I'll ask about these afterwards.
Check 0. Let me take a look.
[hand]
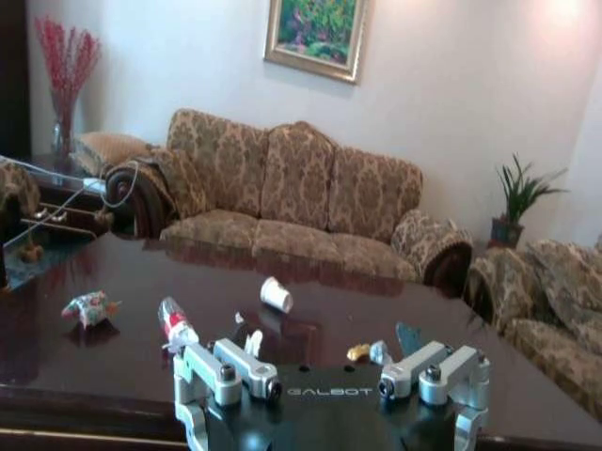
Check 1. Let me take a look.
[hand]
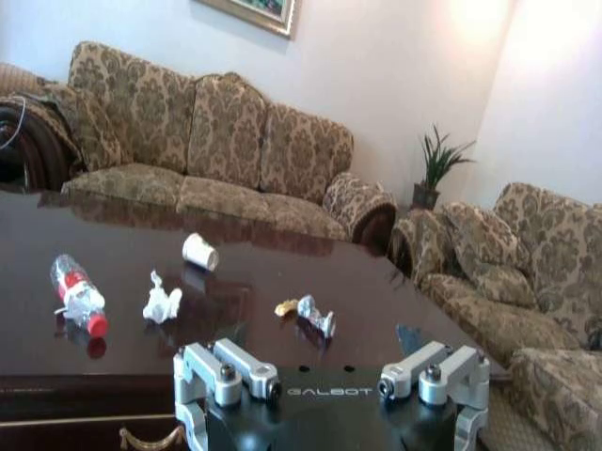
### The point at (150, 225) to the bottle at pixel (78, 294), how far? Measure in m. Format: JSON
{"value_m": 0.53}

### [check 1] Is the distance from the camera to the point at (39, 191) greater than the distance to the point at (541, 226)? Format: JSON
{"value": false}

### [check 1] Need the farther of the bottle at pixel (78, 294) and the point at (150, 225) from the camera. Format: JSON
{"value": "point at (150, 225)"}

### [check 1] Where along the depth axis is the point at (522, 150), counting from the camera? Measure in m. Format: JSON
{"value_m": 2.88}

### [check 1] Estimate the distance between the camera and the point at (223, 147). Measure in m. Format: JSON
{"value_m": 2.30}

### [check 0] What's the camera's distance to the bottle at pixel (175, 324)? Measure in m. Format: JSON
{"value_m": 0.79}

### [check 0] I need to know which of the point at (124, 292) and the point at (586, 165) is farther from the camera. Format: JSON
{"value": "point at (586, 165)"}

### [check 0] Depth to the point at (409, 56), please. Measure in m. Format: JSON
{"value_m": 2.69}

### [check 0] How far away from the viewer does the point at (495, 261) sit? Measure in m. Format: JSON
{"value_m": 1.78}

